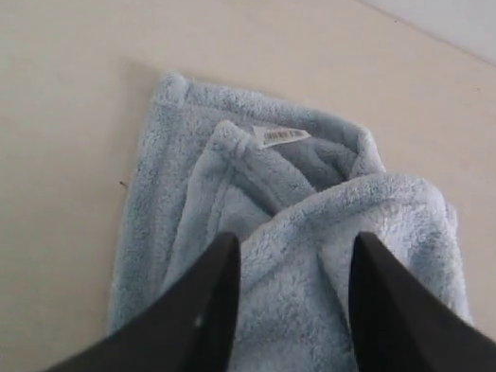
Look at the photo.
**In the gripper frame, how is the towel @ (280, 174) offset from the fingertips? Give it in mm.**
Left 10mm, down 37mm and forward 139mm

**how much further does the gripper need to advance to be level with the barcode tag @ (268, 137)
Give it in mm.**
Approx. 168mm

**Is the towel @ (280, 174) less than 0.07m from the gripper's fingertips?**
No

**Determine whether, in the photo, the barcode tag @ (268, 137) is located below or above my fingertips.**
Above

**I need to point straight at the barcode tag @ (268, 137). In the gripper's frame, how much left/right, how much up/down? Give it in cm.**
Left 1.8cm and down 2.5cm

